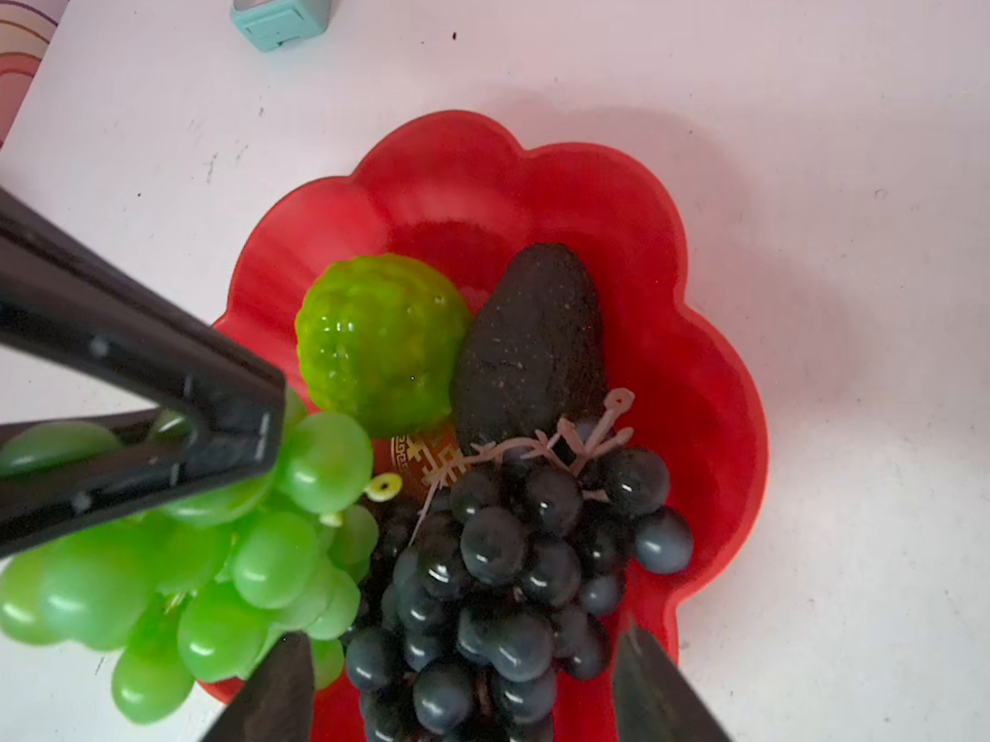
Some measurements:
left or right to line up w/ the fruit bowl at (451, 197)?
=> Looks like left.
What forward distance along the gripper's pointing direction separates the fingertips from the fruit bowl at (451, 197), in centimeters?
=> 21.9 centimeters in the pointing direction.
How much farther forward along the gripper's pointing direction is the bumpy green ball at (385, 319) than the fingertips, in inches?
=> About 6.0 inches.
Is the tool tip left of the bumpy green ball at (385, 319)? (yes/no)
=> No
